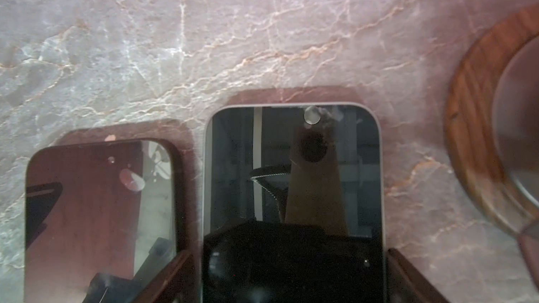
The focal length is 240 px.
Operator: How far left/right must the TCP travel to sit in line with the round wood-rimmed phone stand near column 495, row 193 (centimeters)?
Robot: right by 8.0 centimeters
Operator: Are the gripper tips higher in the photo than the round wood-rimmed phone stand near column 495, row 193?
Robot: no
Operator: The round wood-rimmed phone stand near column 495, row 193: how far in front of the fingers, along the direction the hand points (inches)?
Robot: 0.3 inches
